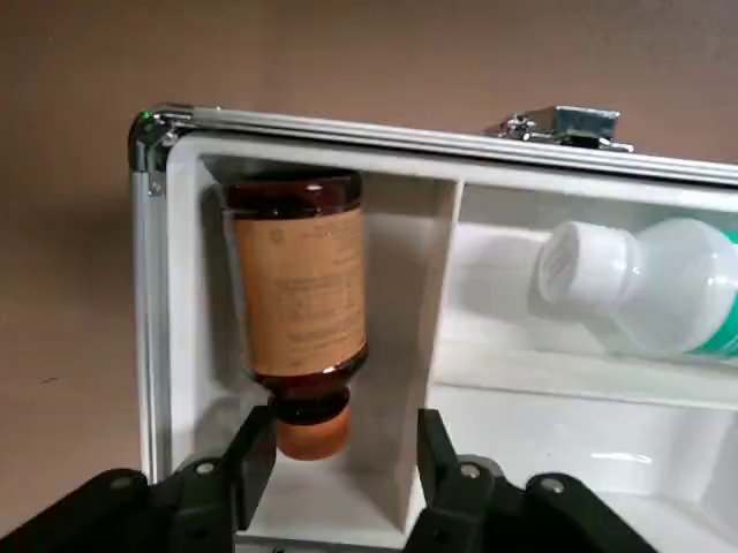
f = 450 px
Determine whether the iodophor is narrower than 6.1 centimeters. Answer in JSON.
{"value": true}
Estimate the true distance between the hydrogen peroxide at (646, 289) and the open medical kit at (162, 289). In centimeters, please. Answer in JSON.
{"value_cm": 15.0}
